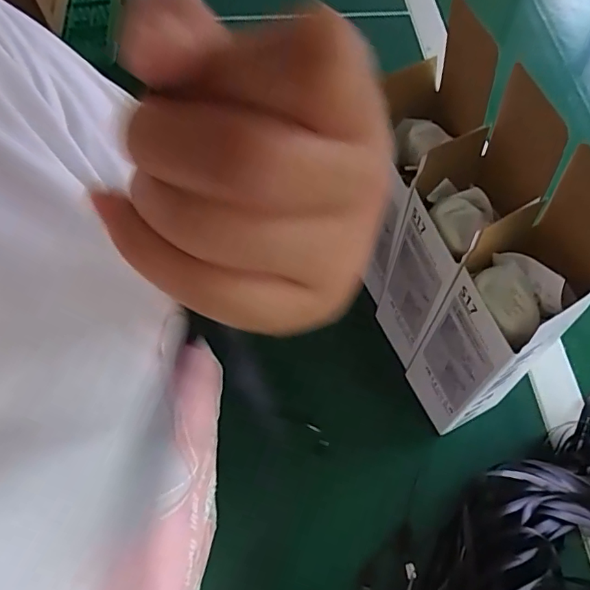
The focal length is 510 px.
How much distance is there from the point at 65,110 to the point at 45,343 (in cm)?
11.0

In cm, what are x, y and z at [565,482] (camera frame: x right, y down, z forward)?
(21.1, 14.6, 36.1)

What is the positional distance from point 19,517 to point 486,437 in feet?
1.075

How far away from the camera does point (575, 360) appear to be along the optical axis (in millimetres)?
446

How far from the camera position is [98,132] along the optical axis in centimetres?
27.3

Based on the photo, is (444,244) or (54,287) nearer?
(54,287)

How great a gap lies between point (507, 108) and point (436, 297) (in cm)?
12.0

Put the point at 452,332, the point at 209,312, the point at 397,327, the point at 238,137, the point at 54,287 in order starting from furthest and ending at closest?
the point at 397,327, the point at 452,332, the point at 54,287, the point at 209,312, the point at 238,137

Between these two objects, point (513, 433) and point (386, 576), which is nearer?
point (386, 576)

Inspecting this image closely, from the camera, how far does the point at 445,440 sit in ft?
1.331

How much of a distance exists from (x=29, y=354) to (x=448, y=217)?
23.2cm

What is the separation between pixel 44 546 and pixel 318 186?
16.3 centimetres

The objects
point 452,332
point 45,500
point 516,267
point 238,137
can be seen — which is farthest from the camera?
point 452,332

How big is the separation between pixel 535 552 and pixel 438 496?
8.0 centimetres

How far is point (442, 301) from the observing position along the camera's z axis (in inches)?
12.78

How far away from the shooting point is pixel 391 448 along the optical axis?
1.363 ft

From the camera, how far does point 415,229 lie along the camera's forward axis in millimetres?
329

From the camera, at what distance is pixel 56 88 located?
25.8 cm

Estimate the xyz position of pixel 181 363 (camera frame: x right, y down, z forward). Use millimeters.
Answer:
(-51, 34, 253)

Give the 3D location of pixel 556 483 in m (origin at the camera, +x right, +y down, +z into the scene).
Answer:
(0.203, 0.146, 0.359)

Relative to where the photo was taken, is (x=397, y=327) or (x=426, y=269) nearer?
(x=426, y=269)

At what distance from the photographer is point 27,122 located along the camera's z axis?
238 millimetres

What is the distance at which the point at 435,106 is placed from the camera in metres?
0.385
